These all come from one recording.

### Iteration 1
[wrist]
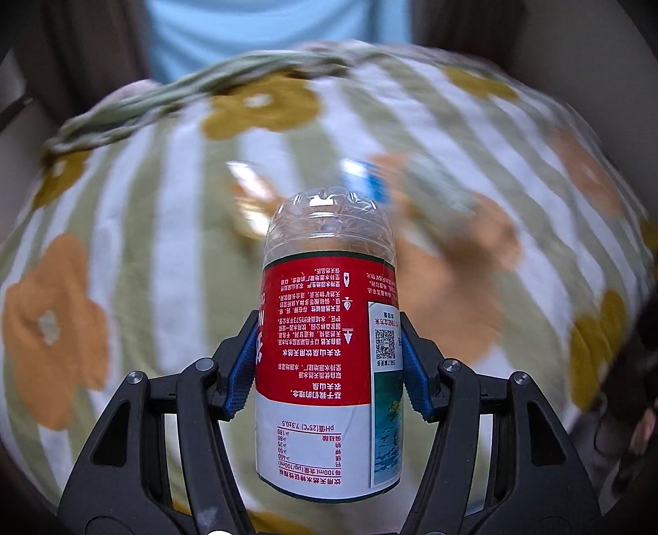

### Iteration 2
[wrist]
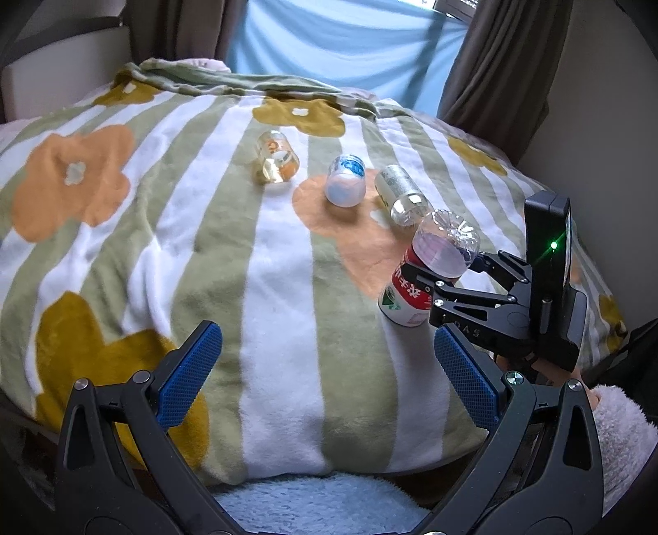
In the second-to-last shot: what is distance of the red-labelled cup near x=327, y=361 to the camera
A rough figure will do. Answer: 8 centimetres
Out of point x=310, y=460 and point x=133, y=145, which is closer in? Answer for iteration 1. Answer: point x=310, y=460
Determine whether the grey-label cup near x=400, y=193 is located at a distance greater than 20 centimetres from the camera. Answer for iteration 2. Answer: yes
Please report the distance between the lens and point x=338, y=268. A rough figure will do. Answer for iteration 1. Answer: 9 centimetres
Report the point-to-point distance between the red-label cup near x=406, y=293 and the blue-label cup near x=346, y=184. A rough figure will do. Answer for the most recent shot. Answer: 19 centimetres
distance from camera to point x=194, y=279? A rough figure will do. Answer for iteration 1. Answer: 26 centimetres
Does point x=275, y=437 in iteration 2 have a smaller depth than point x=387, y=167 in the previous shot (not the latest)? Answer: yes
